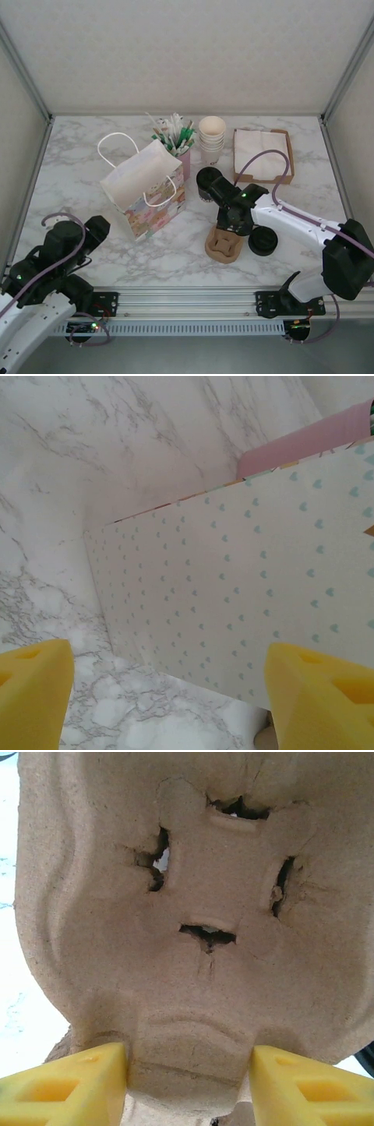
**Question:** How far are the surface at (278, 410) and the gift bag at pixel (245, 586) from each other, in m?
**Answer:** 0.460 m.

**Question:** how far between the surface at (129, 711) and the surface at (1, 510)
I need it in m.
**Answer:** 0.199 m.

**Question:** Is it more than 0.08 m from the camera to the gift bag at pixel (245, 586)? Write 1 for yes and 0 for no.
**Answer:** 1

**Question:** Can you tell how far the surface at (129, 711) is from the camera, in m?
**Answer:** 0.268 m.

